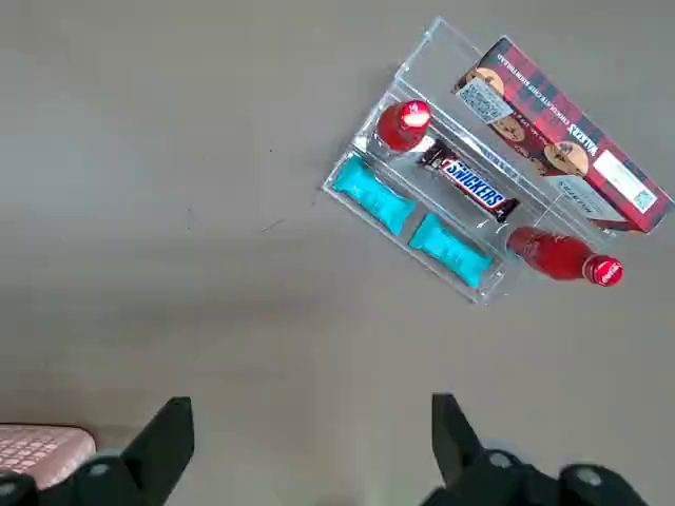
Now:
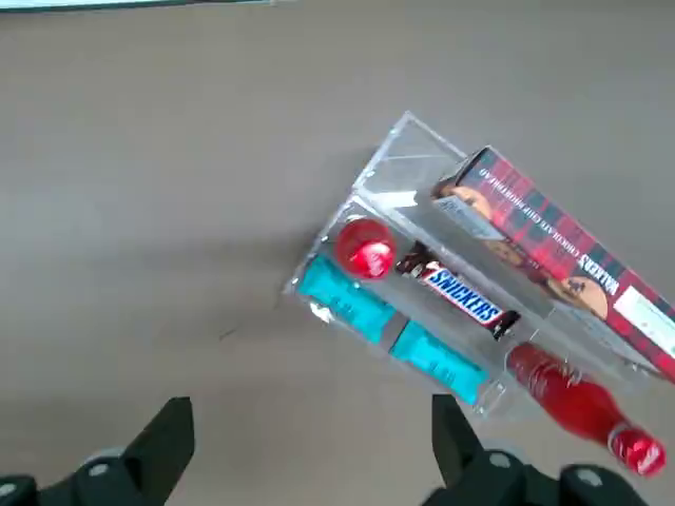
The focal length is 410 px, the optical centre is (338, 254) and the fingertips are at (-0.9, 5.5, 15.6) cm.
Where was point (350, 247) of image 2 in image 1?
[395, 120]
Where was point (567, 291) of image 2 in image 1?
[559, 153]
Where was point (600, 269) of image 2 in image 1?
[584, 135]
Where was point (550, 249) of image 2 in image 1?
[547, 118]
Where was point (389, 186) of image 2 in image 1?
[420, 82]
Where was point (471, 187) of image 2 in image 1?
[490, 68]
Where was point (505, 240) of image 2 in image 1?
[513, 114]
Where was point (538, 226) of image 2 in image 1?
[539, 100]
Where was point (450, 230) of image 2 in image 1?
[466, 123]
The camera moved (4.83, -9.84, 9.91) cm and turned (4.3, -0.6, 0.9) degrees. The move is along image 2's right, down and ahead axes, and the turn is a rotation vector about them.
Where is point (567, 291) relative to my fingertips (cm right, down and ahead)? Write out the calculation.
Match in image 1: (559, 153)
Lens distortion: small
Corrected for the turn = (559, 153) rotated by (-4.3, 0.6, -0.9) degrees = (560, 181)
Shift in y = 181 - 291 = -110 px
Pixels from centre = 181 - 254 = -73 px
Depth = (focal length * move down - pixels from centre * move ahead) / shift = (410 * (-9.84) - (-73) * 9.91) / (-110) = (-4034.4 - (-723.43)) / (-110) = -3310.97 / (-110) = 30.1 cm
Right of the camera: about 17.0 cm
Down from the camera: about 2.7 cm
Offset = (right, down, depth) - fingertips = (17.0, 2.7, 30.1) - (-0.9, 5.5, 15.6) = (17.9, -2.8, 14.5) cm
Is that point where the fingertips would close? no
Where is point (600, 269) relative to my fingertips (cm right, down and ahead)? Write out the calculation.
Match in image 1: (584, 135)
Lens distortion: small
Corrected for the turn = (584, 135) rotated by (-4.3, 0.6, -0.9) degrees = (583, 163)
Shift in y = 163 - 269 = -106 px
Pixels from centre = 163 - 254 = -91 px
Depth = (focal length * move down - pixels from centre * move ahead) / shift = (410 * (-9.84) - (-91) * 9.91) / (-106) = (-4034.4 - (-901.81)) / (-106) = -3132.59 / (-106) = 29.6 cm
Right of the camera: about 19.2 cm
Down from the camera: about 1.1 cm
Offset = (right, down, depth) - fingertips = (19.2, 1.1, 29.6) - (-0.9, 5.5, 15.6) = (20.1, -4.4, 14.0) cm
Is that point where the fingertips would close? no
